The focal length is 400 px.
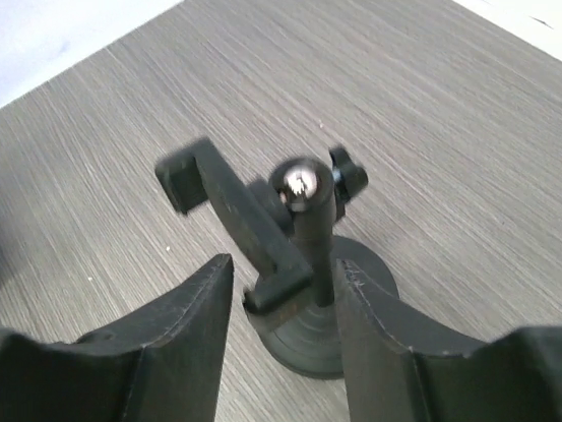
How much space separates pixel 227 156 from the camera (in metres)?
0.391

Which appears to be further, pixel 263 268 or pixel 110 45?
pixel 110 45

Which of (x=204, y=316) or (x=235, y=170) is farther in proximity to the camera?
(x=235, y=170)

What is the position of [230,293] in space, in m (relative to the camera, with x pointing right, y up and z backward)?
(-0.019, -0.031, -0.150)

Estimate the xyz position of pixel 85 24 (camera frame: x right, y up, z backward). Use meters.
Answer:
(-0.259, 0.247, -0.535)

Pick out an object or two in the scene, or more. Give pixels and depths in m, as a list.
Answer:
- phone stand (313, 231): 0.161 m

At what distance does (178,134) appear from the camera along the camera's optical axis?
41.3 cm

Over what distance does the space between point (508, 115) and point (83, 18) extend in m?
0.524

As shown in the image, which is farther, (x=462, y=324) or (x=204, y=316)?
(x=462, y=324)

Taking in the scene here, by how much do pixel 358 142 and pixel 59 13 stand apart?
1.372ft

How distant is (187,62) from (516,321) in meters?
0.416

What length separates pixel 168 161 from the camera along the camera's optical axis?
0.146m

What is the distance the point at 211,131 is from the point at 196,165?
0.272 m

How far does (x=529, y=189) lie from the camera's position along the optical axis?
1.085 ft

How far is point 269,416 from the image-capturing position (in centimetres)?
27.8

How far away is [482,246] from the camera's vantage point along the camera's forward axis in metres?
0.314

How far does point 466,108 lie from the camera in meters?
0.379

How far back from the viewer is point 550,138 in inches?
13.79
